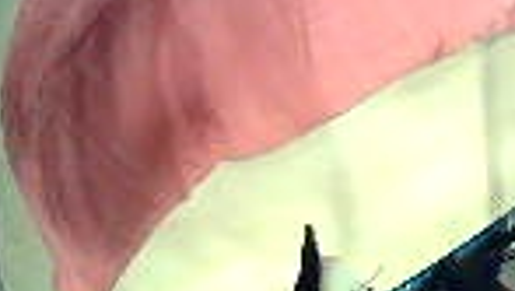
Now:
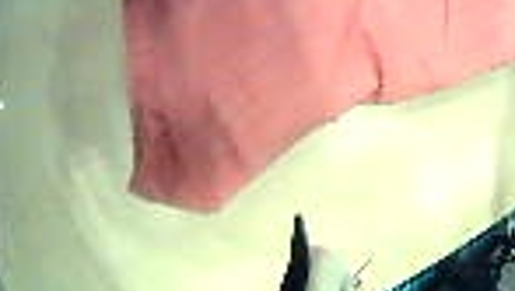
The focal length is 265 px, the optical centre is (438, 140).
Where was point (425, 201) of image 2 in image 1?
[415, 201]
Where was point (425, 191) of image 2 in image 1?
[415, 190]
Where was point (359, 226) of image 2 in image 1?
[345, 228]
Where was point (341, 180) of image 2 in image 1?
[323, 182]
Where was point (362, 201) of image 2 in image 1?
[347, 203]
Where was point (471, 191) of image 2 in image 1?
[465, 186]
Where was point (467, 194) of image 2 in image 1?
[461, 192]
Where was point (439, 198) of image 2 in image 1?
[430, 197]
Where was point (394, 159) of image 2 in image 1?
[379, 159]
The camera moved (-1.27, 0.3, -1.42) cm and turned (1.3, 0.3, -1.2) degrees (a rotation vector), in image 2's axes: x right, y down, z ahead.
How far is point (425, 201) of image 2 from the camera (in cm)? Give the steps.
Same point in image 1: (415, 201)
Lens distortion: small
With the camera's turn undone = (415, 201) rotated by (-1.3, -0.3, 1.2) degrees = (412, 207)
Disparity in x = 412 - 425 = -13 px
Pixels from centre = 412 - 438 = -26 px
Depth = (focal length * move right - pixels from centre * move ahead) / disparity = (265 * (-1.27) - (-26) * (-1.42)) / (-13) = (-336.55 - 36.92) / (-13) = -373.47 / (-13) = 28.7 cm
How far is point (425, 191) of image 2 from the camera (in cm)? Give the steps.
Same point in image 1: (415, 190)
Lens distortion: small
With the camera's turn undone = (415, 190) rotated by (-1.3, -0.3, 1.2) degrees = (412, 196)
Disparity in x = 412 - 425 = -13 px
Pixels from centre = 412 - 438 = -26 px
Depth = (focal length * move right - pixels from centre * move ahead) / disparity = (265 * (-1.27) - (-26) * (-1.42)) / (-13) = (-336.55 - 36.92) / (-13) = -373.47 / (-13) = 28.7 cm
